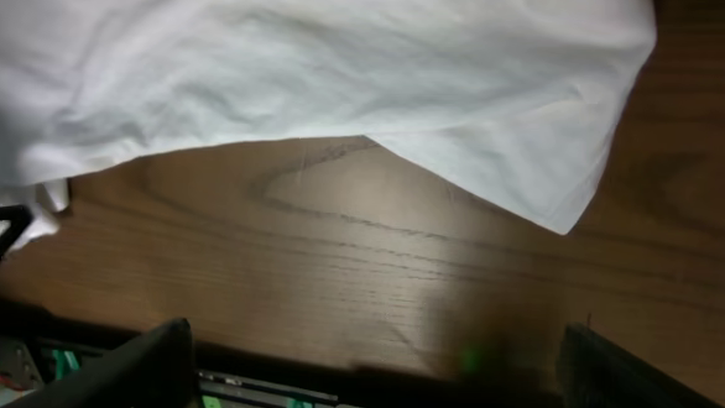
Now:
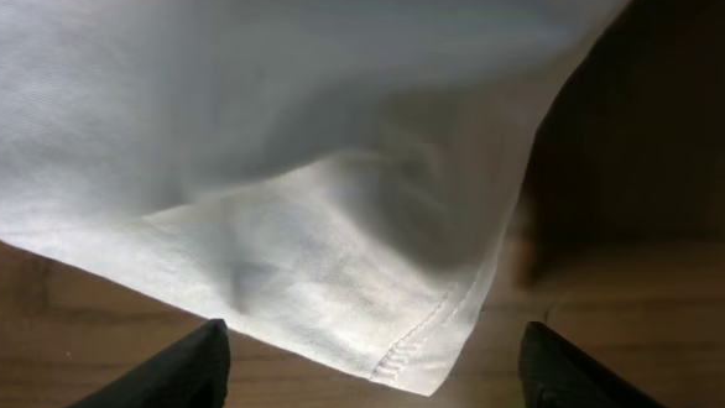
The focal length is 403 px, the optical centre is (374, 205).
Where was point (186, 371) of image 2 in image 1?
on the gripper
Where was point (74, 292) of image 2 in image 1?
[277, 191]
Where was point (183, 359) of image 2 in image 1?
on the gripper
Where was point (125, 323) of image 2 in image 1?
[294, 213]
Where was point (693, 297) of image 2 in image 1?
[553, 256]
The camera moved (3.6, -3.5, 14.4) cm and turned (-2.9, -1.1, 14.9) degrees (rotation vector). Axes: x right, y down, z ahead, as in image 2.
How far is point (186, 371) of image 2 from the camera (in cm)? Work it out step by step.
In image 1: it moves with the camera, so can't triangulate
Depth by eye ≈ 7.4 cm
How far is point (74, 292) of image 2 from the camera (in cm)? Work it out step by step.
In image 1: (277, 191)
Lens distortion: small
Corrected for the turn = (277, 191) rotated by (2.9, 1.1, -14.9) degrees = (282, 195)
Parallax in x = 282 - 74 = 208 px
Pixels from centre = 282 - 374 = -92 px
Depth = (focal length · move right - pixels from centre · move ahead) / parallax = (403 · 3.6 - (-92) · 14.4) / 208 = (1450.8 - (-1324.8)) / 208 = 2775.6 / 208 = 13.3 cm
